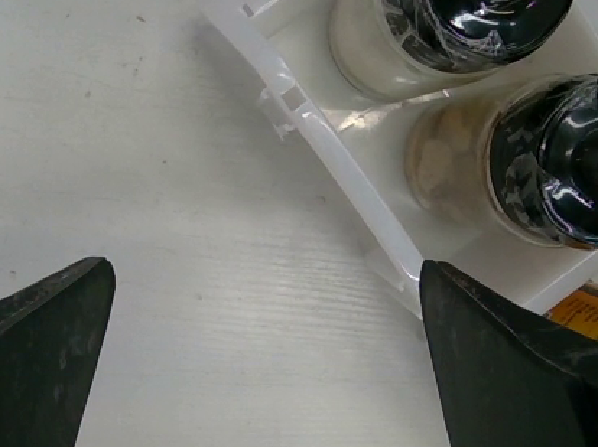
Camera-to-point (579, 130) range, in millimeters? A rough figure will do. 176 mm
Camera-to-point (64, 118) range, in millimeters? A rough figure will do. 259 mm
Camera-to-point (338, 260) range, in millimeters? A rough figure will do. 293 mm
